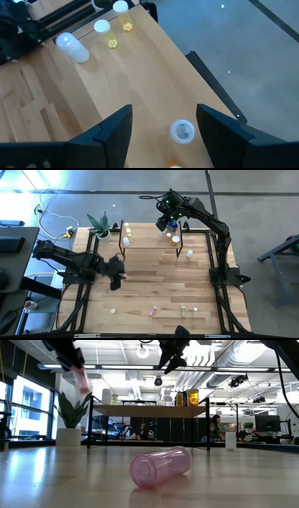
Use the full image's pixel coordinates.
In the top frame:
Taken left-right from the claw, the white-capped bottle located at (x=182, y=130) is located 3.0 centimeters right.
The forward offset of the white-capped bottle located at (x=182, y=130) from the gripper's fingertips along the gripper's pointing direction is 7.3 centimeters.
To be aimed dead at the white-capped bottle located at (x=182, y=130), I should move in my camera view down.
